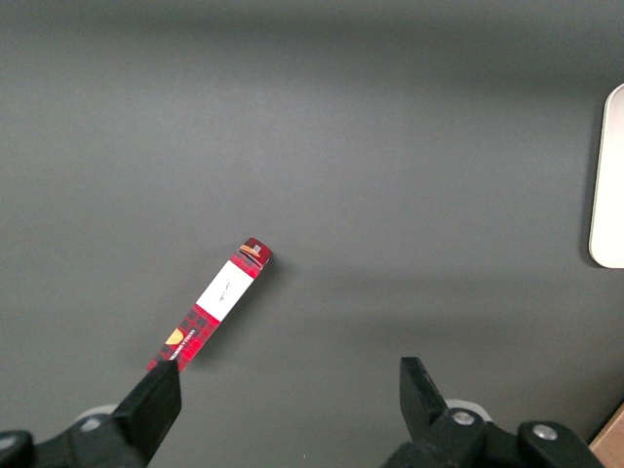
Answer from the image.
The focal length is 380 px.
Let me know the depth of pixel (528, 447). Give it in inches.
3.5
Less than 9.4in from the camera: is that where pixel (462, 168) is?
No.
Would you say pixel (245, 113) lies more than 40in from where the camera is?
No.
Between pixel (470, 381) and pixel (528, 447), how far is it, in inches?
22.2
